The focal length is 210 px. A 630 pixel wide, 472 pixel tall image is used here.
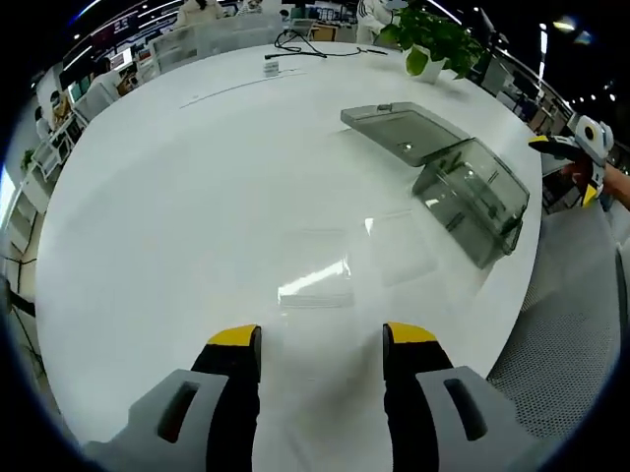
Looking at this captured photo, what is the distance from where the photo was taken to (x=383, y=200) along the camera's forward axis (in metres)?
0.19

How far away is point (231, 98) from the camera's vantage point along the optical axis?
0.940 feet

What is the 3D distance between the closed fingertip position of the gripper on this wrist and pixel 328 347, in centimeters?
1.9

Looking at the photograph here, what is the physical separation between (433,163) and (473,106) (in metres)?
0.65

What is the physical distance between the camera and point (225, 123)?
24.2cm

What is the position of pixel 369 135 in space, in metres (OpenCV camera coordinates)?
(0.054, -0.109, 0.203)

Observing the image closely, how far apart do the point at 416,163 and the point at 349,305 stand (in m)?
0.14

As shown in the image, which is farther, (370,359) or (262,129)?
(262,129)

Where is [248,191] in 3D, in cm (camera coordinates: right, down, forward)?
(-6.6, -4.1, 18.3)

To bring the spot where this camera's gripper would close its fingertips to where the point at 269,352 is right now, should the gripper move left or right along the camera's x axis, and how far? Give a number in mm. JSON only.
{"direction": "left", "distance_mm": 37}

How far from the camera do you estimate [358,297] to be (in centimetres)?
14.3

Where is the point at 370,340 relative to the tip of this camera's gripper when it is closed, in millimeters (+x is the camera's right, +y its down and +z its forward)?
(32, 15, 12)

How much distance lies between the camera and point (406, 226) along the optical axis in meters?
0.18

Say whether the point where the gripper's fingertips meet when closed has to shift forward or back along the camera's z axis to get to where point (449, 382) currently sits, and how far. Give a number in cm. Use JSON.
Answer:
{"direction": "back", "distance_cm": 6.6}

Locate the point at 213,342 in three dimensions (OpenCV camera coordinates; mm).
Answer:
(-52, 53, 82)

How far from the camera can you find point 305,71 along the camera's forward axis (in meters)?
0.39

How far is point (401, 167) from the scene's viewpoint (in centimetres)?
21.9

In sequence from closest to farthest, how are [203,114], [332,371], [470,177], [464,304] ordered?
[332,371], [464,304], [470,177], [203,114]

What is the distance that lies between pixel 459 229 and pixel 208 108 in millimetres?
406

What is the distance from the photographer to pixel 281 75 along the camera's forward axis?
0.36 m

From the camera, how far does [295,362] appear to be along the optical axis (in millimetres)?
118

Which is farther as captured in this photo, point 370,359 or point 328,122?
point 328,122

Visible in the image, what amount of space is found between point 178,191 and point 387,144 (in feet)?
0.73

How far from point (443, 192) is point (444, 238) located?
64 mm

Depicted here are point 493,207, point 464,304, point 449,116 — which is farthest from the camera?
point 449,116

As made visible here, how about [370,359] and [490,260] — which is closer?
[370,359]

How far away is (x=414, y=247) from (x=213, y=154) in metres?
0.24
